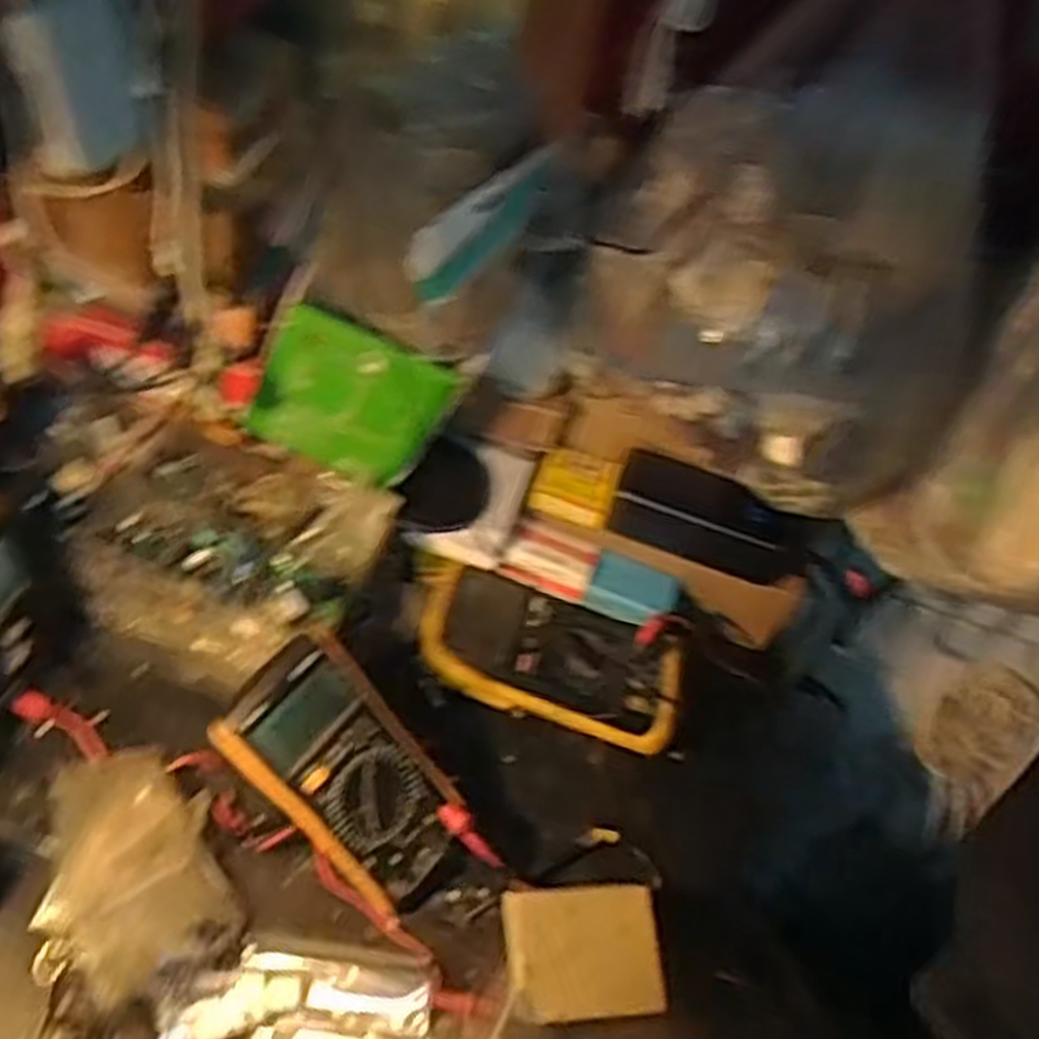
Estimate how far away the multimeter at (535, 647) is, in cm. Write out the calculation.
Edges: (418, 618), (681, 704)
Real size ≈ 20.7 cm
Size in pixels = sqrt((681 - 418)^2 + (704 - 618)^2) = 277 px
Focal length ≈ 970 px
Depth = focal length * real size / size in pixels = 970 * 20.7 / 277 = 72.5 cm
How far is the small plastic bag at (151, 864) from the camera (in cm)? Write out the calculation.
Edges: (65, 768), (173, 966)
Real size ≈ 13.5 cm
Size in pixels = sqrt((173 - 65)^2 + (966 - 768)^2) = 226 px
Depth = focal length * real size / size in pixels = 970 * 13.5 / 226 = 57.9 cm
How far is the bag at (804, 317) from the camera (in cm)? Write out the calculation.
Edges: (818, 76), (818, 514)
Real size ≈ 25.4 cm
Size in pixels = 514 - 76 = 438 px
Depth = focal length * real size / size in pixels = 970 * 25.4 / 438 = 56.3 cm
